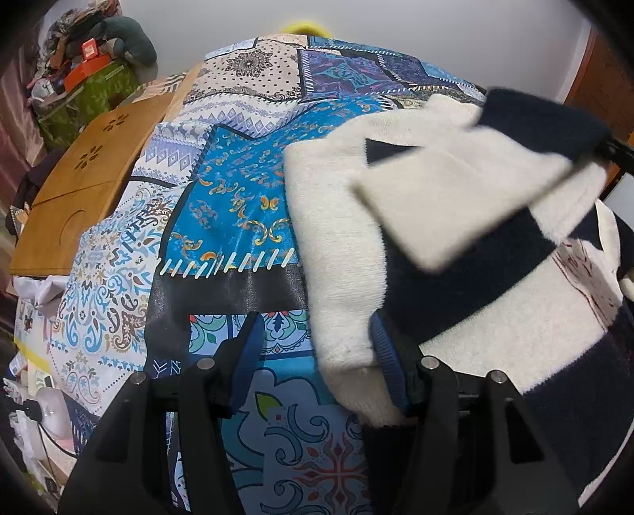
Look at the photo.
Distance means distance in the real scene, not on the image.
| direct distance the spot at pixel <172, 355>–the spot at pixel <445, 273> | 6.6 inches |
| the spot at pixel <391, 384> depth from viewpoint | 3.0 inches |
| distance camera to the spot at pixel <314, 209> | 5.5 inches |
